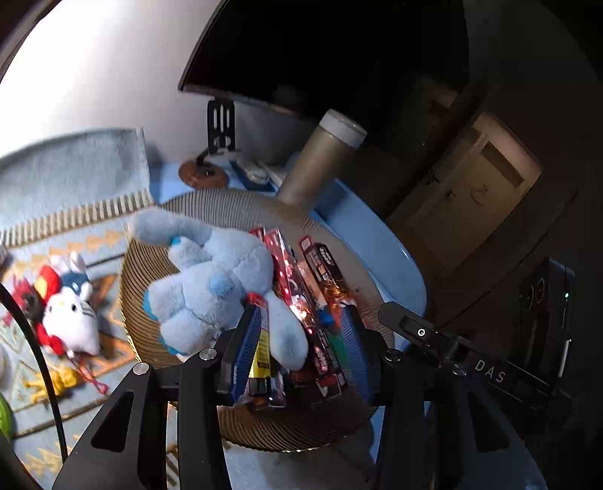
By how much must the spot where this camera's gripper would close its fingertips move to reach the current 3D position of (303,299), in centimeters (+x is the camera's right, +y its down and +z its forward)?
(0.5, 1.0, 8.1)

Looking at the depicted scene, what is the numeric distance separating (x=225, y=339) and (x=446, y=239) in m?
3.653

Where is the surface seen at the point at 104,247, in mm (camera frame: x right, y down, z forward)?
(-213, -5, 188)

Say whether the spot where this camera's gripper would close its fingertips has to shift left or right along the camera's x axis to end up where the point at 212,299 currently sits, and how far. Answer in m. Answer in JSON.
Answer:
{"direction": "left", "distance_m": 0.053}

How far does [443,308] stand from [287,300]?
2.305 meters

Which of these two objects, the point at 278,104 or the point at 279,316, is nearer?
the point at 279,316

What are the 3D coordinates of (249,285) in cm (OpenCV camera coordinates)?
(-3.8, 2.6, 17.7)

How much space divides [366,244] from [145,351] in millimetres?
404

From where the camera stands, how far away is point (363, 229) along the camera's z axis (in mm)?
434

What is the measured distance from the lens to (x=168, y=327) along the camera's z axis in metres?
0.116

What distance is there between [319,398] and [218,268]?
0.136 metres

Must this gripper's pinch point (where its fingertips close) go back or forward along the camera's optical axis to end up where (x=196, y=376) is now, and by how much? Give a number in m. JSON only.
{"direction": "back", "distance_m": 0.069}

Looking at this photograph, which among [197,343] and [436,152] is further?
[436,152]

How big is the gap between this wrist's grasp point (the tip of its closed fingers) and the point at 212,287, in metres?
0.054

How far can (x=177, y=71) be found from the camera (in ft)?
0.709

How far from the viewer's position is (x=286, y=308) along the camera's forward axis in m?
0.191

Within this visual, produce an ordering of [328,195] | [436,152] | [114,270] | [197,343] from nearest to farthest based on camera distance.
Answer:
[197,343] < [114,270] < [328,195] < [436,152]

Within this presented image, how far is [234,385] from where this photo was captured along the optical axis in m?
0.065

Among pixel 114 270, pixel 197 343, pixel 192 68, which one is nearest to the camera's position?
pixel 197 343

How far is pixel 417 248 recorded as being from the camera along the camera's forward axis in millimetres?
2786

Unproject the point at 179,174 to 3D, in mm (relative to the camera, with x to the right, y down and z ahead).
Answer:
(-198, -128, 333)

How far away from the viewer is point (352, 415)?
0.150 metres

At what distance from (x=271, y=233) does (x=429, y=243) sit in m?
3.534

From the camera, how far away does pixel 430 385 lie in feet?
0.203

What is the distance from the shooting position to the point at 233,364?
0.072 m

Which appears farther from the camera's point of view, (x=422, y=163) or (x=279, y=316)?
(x=422, y=163)

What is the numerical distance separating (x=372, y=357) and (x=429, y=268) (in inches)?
117.03
